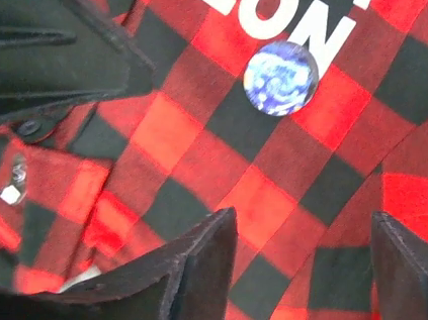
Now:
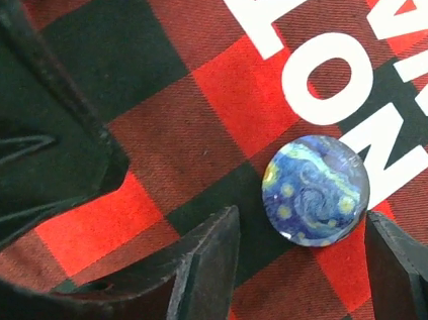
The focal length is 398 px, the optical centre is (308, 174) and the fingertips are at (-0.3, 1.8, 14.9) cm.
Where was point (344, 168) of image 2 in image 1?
[292, 55]
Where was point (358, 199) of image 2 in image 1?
[309, 70]
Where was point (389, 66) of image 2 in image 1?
out of view
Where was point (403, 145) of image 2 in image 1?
[332, 22]
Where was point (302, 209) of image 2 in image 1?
[272, 91]
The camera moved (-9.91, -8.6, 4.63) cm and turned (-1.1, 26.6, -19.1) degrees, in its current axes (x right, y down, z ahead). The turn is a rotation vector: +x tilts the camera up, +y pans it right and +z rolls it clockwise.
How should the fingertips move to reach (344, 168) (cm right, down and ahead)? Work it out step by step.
Match in image 1: (292, 55)
Lens distortion: small
Without the rotation = (292, 55) rotated by (1.1, -26.6, 19.1) degrees = (141, 1)
Disparity in x = 141 - 344 = -203 px
Pixels from centre = 141 - 308 = -167 px
Depth = (focal length * move right - pixels from centre * move ahead) / disparity = (398 * (-9.91) - (-167) * 4.63) / (-203) = (-3944.18 - (-773.21)) / (-203) = -3170.97 / (-203) = 15.6 cm
Right of the camera = (x - centre x) * depth / focal length = (344 - 308) * 15.6 / 398 = 1.4 cm
Down from the camera = (y - centre y) * depth / focal length = (168 - 174) * 15.6 / 398 = -0.2 cm
Offset = (right, down, depth) - fingertips = (1.4, -0.2, 15.6) - (-0.3, 1.8, 14.9) = (1.7, -2.0, 0.7) cm
Would the fingertips close on that exact spot? no
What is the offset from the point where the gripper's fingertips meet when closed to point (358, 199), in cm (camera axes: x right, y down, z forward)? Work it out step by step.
Match in image 1: (309, 70)
Lens distortion: small
Without the rotation = (309, 70) rotated by (1.1, -26.6, 19.1) degrees = (155, 26)
Disparity in x = 155 - 358 = -203 px
Pixels from centre = 155 - 308 = -153 px
Depth = (focal length * move right - pixels from centre * move ahead) / disparity = (398 * (-9.91) - (-153) * 4.63) / (-203) = (-3944.18 - (-708.39)) / (-203) = -3235.79 / (-203) = 15.9 cm
Right of the camera = (x - centre x) * depth / focal length = (358 - 308) * 15.9 / 398 = 2.0 cm
Down from the camera = (y - centre y) * depth / focal length = (199 - 174) * 15.9 / 398 = 1.0 cm
Offset = (right, down, depth) - fingertips = (2.0, 1.0, 15.9) - (-0.3, 1.8, 14.9) = (2.3, -0.8, 1.0) cm
Would the fingertips close on that exact spot? maybe
